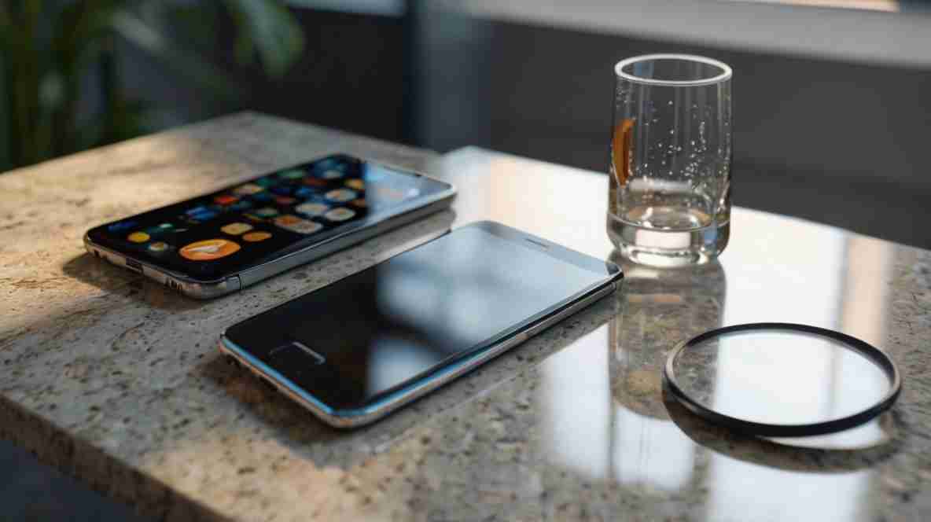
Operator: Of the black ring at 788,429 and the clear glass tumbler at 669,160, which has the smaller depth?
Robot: the black ring
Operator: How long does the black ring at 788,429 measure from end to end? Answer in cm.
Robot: 7.9 cm
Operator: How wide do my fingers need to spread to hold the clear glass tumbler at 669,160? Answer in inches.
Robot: 1.9 in
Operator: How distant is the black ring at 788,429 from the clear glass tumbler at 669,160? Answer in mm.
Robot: 150 mm
